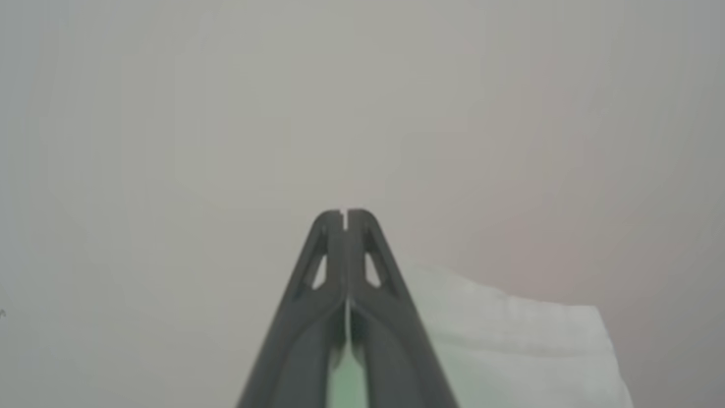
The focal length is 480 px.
Prompt: Can you tell how far the plain pale grey wall located at (x=119, y=48) is from the camera? A rough figure will do.
Response: 31 centimetres.

Prompt: Along the viewing direction, how far away is point (x=83, y=192)? A rough figure will do.
Response: 32 centimetres.

Prompt: Find the depth of point (x=637, y=186). A rough figure will do.
Response: 35 centimetres.

Prompt: Along the viewing direction, how far away is point (x=425, y=161)? A rough figure will do.
Response: 36 centimetres.

Prompt: How far away does point (x=251, y=258) sit from the point where this was shot? A rough figure will do.
Response: 36 centimetres.

